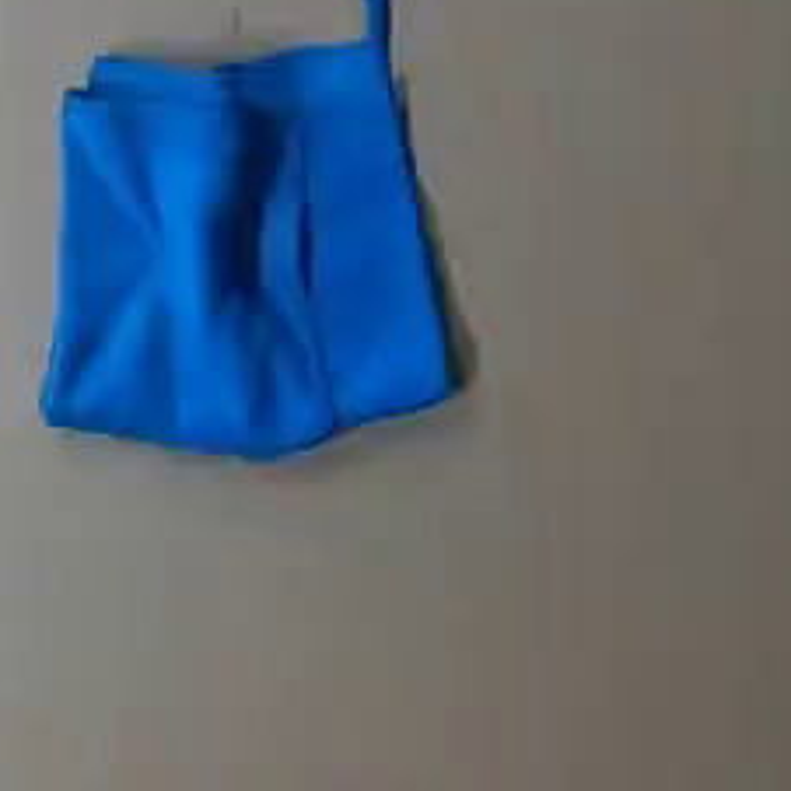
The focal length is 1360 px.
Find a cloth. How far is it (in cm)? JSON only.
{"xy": [246, 285], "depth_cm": 53.0}
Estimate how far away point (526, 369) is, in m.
0.553
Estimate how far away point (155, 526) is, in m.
0.570
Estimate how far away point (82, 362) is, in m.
0.537
